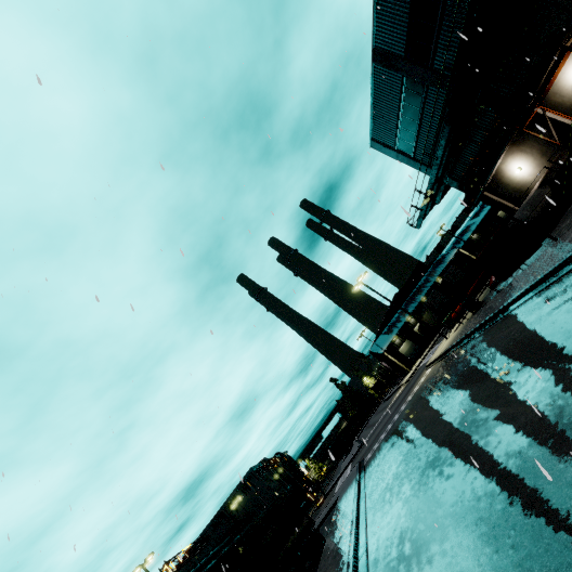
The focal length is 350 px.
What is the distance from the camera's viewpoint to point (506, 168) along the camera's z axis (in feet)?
77.1

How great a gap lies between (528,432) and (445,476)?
10.9ft

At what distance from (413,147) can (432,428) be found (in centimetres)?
2259

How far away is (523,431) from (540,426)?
19.8 inches

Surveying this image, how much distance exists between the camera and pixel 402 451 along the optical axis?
16.5 m

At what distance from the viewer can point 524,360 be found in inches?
347

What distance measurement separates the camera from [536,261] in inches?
596

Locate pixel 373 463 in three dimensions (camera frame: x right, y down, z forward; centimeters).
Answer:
(632, 1265, 2405)

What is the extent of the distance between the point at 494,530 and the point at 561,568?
1745 millimetres

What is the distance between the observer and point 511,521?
474 cm

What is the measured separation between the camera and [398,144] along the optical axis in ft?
95.2

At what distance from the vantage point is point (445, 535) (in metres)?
6.34

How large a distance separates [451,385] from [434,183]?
53.3 ft

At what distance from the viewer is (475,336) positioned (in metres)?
19.1

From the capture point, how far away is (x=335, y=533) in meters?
16.8

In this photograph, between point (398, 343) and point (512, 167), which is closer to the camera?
point (512, 167)

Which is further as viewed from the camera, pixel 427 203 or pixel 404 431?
pixel 427 203

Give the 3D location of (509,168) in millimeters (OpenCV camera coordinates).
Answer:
(15366, -7972, 23334)

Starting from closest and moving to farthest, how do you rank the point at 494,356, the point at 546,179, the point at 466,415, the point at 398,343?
the point at 466,415 < the point at 494,356 < the point at 546,179 < the point at 398,343

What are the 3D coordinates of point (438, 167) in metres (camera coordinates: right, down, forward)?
(10.27, -7.87, 23.03)

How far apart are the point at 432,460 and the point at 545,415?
563cm

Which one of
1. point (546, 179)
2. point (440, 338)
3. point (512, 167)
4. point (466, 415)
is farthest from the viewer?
point (440, 338)
